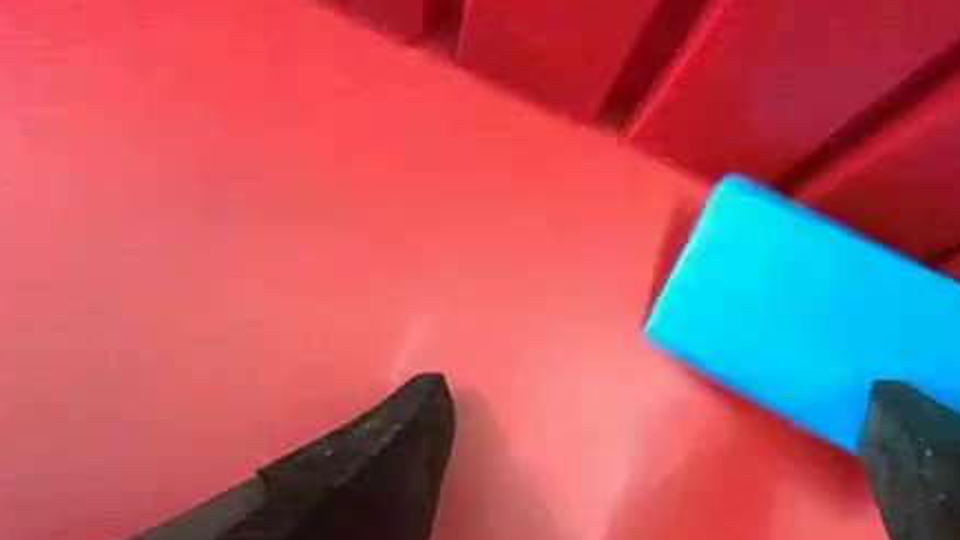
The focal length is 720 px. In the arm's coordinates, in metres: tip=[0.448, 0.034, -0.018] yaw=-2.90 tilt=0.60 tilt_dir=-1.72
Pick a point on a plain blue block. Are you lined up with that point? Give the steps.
Plain blue block: at (795, 310)
Where the gripper would land if lowered vertically: (629, 421)
Gap right in the image: about 0.019 m
Gap up in the image: about 0.016 m
Image right, in the arm's axes = (cos(yaw), sin(yaw)) = (cos(-2.90), sin(-2.90)) = (-0.971, -0.239)
Image up, in the arm's axes = (-sin(yaw), cos(yaw)) = (0.239, -0.971)
Move = gap right * image right + gap up * image up = 0.019 * (-0.971, -0.239) + 0.016 * (0.239, -0.971) = (-0.015, -0.020) m
New position = tip + move = (0.448, 0.034) + (-0.015, -0.020) = (0.433, 0.014) m
Distance to move = sqrt((-0.015)^2 + (-0.020)^2) = 0.025 m
Lined up (within 0.02 m)? 0.025 >= 0.02, so no
